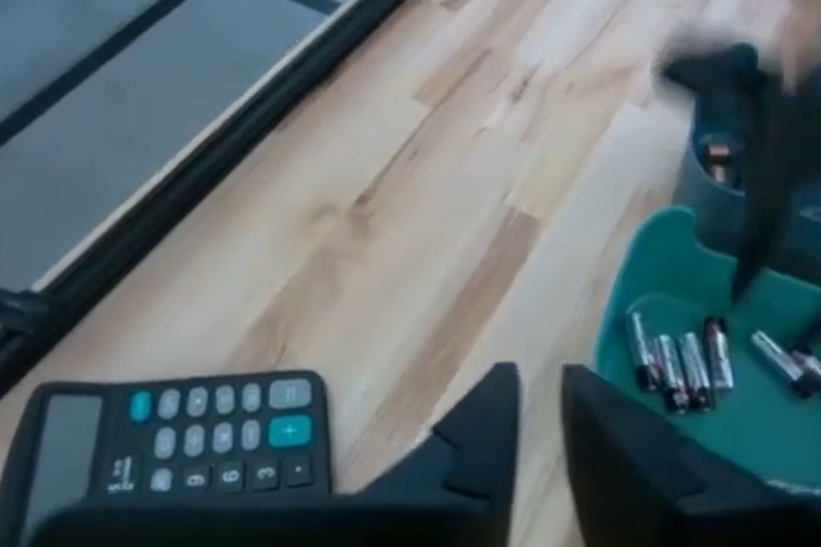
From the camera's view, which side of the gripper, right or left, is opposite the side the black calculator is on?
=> right
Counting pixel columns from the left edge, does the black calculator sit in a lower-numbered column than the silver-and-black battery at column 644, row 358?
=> yes
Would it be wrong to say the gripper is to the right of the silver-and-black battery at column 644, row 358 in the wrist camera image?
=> yes
